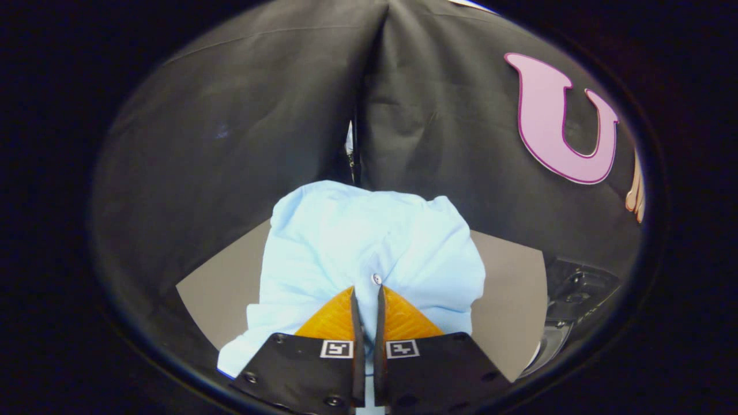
Query: What's the camera depth reading for the surface at (371, 112) (m)?
Result: About 0.340m from the camera.
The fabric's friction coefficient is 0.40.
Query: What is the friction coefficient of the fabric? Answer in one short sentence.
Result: The fabric's friction coefficient is 0.40.
Query: I'd like the distance from the camera to the surface at (467, 88). I need it in m.
Result: 0.250m, roughly.
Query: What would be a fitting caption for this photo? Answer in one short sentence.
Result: A gripper closes on a crumpled piece of light blue fabric.
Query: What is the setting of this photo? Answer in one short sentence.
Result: It's a space draped in black material, with a grey flat surface under the main item.
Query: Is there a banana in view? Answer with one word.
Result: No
